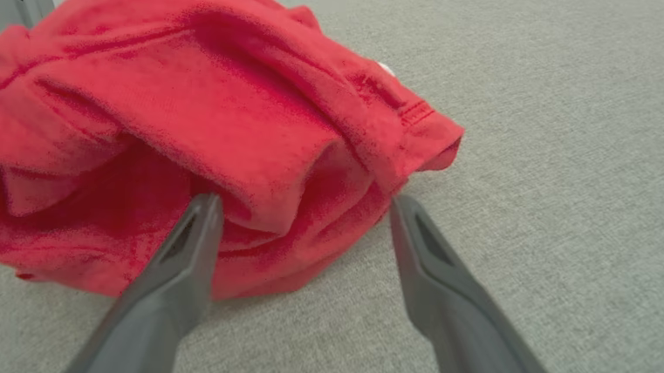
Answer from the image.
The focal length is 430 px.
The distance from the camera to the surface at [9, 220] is 11.6 cm.
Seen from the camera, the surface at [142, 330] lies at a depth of 6.9 cm.
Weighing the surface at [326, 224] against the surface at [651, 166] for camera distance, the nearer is the surface at [326, 224].
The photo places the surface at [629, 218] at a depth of 21.4 cm.
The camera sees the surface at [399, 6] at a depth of 39.1 cm.
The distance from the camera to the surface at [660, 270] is 19.4 cm.
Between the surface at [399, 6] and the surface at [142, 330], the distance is 38.3 cm.
